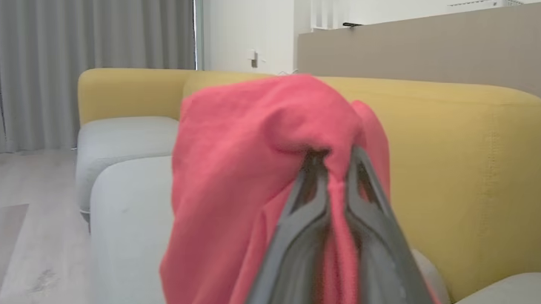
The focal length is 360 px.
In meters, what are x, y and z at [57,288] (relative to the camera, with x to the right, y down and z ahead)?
(-0.648, 0.420, 1.247)

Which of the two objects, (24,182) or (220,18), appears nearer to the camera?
(24,182)

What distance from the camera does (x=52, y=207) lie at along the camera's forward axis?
190.6 centimetres

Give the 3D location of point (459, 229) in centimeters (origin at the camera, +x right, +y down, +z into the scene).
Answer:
(37.8, 15.8, 68.2)

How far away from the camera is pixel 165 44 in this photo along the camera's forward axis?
3354 millimetres

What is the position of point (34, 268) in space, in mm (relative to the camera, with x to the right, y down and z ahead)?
(-785, 389, 1368)

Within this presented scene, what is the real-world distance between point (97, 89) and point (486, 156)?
2412 millimetres

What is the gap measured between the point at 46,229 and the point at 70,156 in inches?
53.89

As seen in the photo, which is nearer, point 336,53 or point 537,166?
point 537,166

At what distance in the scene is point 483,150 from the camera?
63.8 centimetres

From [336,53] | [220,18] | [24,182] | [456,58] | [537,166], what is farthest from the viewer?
[220,18]

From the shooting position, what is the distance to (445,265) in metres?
0.713

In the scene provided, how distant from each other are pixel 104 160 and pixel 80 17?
206.7cm

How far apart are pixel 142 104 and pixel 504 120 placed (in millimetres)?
2329

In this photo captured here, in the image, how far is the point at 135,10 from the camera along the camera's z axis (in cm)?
321.0

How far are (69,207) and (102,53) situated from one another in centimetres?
170.3

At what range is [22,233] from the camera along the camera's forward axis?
1632mm

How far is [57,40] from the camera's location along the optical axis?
9.946 feet

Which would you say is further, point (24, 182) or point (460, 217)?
point (24, 182)

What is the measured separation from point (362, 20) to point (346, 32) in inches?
14.11

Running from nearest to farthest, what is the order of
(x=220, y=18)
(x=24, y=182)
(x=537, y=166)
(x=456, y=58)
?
1. (x=537, y=166)
2. (x=456, y=58)
3. (x=24, y=182)
4. (x=220, y=18)

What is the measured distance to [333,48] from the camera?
1.551m

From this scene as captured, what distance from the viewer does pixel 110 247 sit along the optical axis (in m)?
0.807
